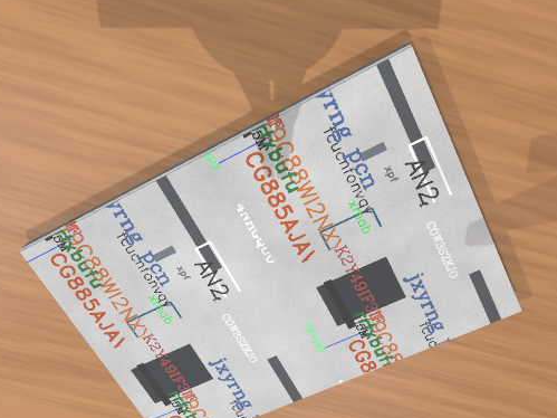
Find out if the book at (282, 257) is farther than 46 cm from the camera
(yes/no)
No.
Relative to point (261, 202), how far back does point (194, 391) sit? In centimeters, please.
3.5
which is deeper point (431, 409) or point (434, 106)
point (431, 409)
